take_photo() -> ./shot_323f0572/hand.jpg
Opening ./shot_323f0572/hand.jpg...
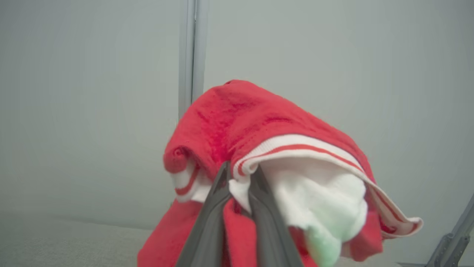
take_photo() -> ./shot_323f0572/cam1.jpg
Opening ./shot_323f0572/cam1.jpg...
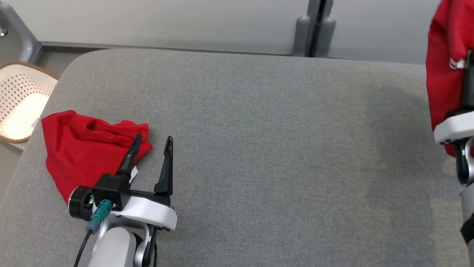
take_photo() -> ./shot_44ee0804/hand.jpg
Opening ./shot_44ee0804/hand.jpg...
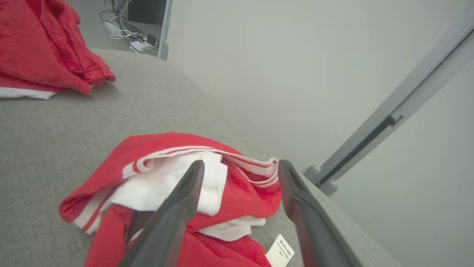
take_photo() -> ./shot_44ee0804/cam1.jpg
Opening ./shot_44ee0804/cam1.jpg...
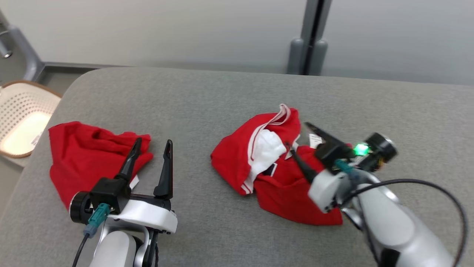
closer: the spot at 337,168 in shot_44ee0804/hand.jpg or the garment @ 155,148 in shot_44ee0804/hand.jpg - The garment @ 155,148 in shot_44ee0804/hand.jpg
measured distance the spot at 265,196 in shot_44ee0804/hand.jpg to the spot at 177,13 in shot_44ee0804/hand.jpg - 0.970 m
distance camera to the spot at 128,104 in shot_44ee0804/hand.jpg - 0.279 m
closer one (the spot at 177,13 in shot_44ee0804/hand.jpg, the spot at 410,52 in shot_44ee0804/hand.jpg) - The spot at 410,52 in shot_44ee0804/hand.jpg
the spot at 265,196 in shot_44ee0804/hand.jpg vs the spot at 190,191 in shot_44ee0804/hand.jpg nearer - The spot at 190,191 in shot_44ee0804/hand.jpg
